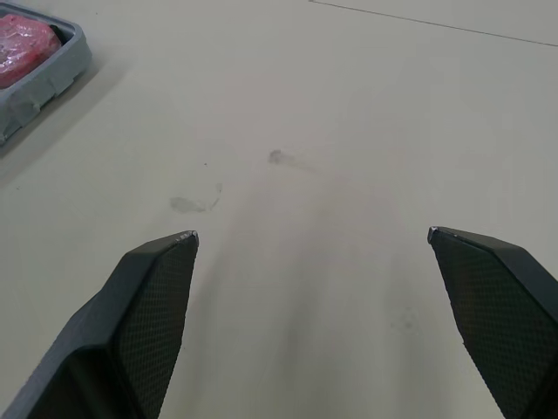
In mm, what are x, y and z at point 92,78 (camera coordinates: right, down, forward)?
(-114, -79, 204)

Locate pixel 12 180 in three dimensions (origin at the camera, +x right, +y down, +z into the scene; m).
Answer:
(-0.133, -0.015, 0.167)

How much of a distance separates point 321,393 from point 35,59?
224 millimetres

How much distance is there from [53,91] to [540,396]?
24.8cm

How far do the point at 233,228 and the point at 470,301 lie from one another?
3.82 inches

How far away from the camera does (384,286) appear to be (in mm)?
131

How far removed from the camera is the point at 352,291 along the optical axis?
13.2 cm

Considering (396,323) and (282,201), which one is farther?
(282,201)

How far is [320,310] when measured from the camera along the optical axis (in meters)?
0.129

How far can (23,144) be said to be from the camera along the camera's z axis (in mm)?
179

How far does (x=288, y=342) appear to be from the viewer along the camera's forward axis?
12.3 cm

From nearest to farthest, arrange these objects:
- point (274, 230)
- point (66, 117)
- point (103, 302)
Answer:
point (103, 302) < point (274, 230) < point (66, 117)

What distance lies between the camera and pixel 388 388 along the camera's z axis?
0.109 meters

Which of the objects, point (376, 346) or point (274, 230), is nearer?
point (376, 346)

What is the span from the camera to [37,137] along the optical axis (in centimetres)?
18.1

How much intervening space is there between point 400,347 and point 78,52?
23.3 centimetres

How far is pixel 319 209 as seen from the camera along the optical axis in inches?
6.04

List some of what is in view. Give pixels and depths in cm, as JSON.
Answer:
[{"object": "tape measure", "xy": [22, 39], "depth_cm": 19.7}, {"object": "case", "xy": [51, 65], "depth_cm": 19.2}]
